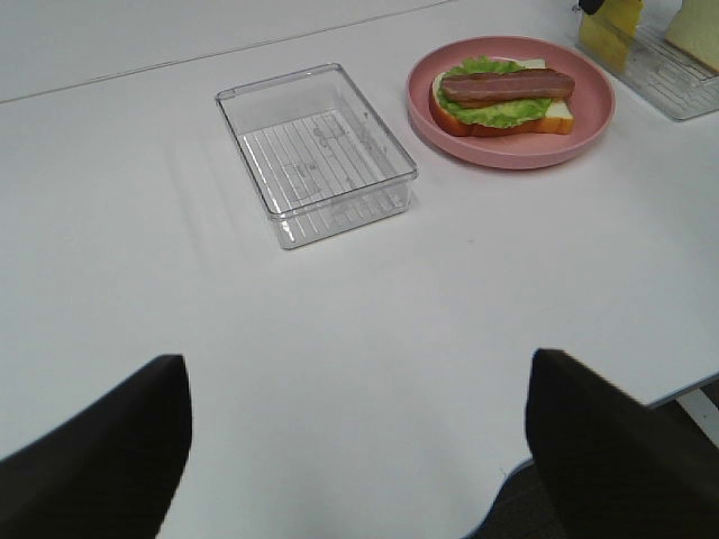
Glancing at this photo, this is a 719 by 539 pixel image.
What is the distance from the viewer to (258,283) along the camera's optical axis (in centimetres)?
45.2

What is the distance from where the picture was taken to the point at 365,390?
1.272ft

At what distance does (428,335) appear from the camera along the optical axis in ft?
1.365

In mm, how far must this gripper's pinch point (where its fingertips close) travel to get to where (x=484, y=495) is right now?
262

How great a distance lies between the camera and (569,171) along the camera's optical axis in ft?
1.749

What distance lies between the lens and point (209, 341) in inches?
16.41

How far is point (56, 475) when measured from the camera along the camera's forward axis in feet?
0.240

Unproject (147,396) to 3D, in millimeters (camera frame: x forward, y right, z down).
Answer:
(97, -36, 26)

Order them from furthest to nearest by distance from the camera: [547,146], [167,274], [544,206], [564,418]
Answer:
1. [547,146]
2. [544,206]
3. [167,274]
4. [564,418]

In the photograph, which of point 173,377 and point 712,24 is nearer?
point 173,377

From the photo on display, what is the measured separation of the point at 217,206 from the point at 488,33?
0.424 m

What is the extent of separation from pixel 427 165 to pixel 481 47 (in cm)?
19.0

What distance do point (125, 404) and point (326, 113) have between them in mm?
537

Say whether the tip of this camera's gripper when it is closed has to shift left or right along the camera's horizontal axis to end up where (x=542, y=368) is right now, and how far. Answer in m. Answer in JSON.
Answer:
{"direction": "right", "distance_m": 0.037}

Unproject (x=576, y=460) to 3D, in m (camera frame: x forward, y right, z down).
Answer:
(0.099, 0.039, 0.038)

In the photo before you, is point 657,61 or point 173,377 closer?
point 173,377

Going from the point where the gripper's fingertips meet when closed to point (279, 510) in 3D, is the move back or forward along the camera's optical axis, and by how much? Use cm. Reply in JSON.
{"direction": "forward", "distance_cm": 21.6}

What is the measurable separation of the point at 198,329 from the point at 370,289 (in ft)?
0.448

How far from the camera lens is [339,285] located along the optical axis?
449 mm

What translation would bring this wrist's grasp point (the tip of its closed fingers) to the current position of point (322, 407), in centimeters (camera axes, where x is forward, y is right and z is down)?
(25.9, -2.4, 7.9)

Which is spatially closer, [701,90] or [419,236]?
[419,236]

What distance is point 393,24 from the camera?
72.9 centimetres

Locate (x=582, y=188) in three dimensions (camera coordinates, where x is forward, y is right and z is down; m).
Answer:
(0.518, 0.209, -0.053)

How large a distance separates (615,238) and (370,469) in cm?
28.5

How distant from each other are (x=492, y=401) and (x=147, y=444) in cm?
31.8

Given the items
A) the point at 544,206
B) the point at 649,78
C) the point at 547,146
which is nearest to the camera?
the point at 544,206

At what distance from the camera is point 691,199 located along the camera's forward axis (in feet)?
1.656
